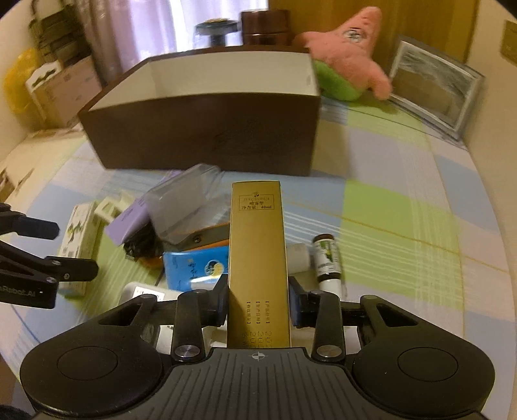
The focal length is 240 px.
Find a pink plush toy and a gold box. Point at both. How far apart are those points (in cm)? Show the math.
Pink plush toy: at (346, 52), depth ≈ 35.7 cm
Gold box: at (258, 255), depth ≈ 13.3 cm
Offset in the image plane ≈ 38.8 cm
Depth offset = 35.7 - 13.3 = 22.4 cm
Total distance = sqrt(offset in the image plane^2 + depth offset^2) = sqrt(38.8^2 + 22.4^2) = 44.8 cm
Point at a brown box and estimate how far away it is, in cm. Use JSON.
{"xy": [207, 136], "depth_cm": 28.0}
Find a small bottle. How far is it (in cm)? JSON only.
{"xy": [326, 262], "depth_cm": 21.7}
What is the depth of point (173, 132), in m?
0.28
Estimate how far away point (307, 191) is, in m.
0.30
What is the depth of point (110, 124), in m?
0.27
